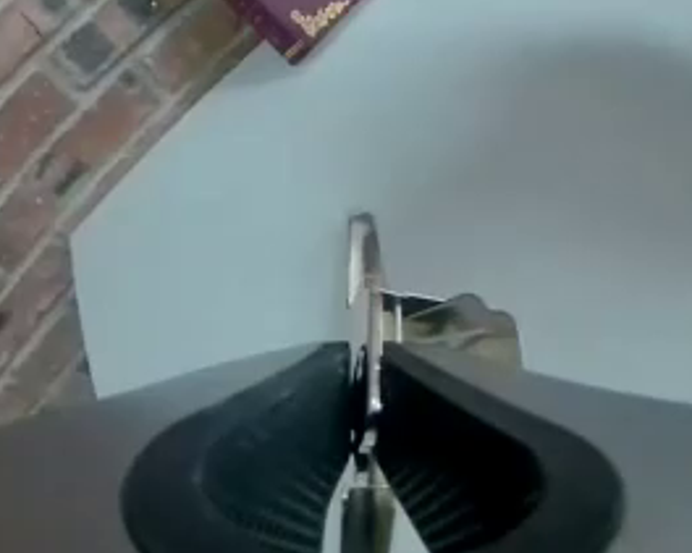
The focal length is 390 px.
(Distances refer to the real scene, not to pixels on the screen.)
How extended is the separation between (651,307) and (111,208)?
1.312ft

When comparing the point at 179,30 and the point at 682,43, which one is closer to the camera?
the point at 682,43

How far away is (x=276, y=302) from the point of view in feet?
0.681

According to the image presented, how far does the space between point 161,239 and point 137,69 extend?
0.574ft

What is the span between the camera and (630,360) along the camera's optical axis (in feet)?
0.407

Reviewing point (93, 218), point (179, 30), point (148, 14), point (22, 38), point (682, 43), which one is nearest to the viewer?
point (682, 43)

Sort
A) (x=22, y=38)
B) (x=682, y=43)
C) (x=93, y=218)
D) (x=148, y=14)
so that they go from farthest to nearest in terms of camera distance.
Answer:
(x=93, y=218) → (x=148, y=14) → (x=22, y=38) → (x=682, y=43)

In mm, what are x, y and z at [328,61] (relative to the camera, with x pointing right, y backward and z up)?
(-15, -282, 170)

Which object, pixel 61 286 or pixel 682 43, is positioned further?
pixel 61 286

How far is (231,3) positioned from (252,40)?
0.109m

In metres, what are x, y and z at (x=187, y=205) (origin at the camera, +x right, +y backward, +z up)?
(-0.119, -0.284, 0.048)

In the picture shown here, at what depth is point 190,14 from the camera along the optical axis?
0.305 metres

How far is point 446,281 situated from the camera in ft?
0.555

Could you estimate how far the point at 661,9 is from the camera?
15.6cm

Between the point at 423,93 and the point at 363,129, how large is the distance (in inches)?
1.75

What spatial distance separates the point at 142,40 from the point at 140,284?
22.4cm

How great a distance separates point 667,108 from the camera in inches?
5.60

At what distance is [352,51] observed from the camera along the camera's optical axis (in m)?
0.273

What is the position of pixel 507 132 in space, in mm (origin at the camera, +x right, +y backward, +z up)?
(83, -181, 69)

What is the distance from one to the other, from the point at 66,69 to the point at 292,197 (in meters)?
0.251

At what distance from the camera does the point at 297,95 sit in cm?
28.0

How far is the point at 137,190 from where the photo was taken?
0.333 m

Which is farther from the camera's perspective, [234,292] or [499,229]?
[234,292]
